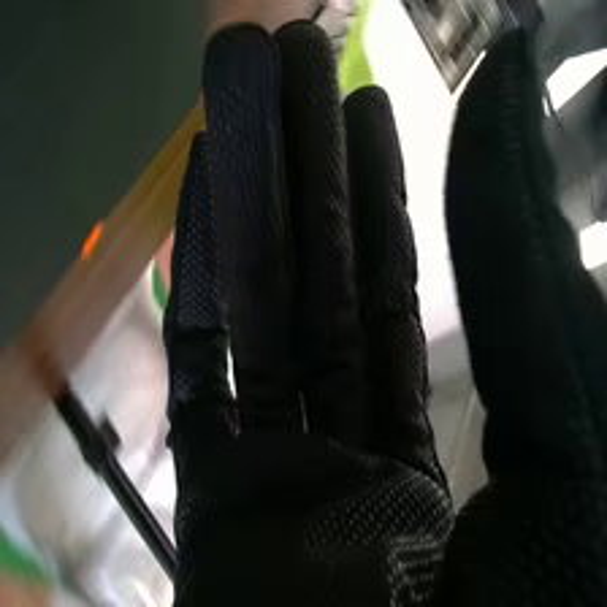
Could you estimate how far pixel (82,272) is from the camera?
28.2 centimetres
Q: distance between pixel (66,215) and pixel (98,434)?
20.7 centimetres
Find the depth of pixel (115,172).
25.2 centimetres
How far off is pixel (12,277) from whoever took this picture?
21.4 centimetres
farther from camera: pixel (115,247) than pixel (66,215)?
yes
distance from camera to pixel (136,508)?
37.8 centimetres
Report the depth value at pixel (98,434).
37.5 centimetres
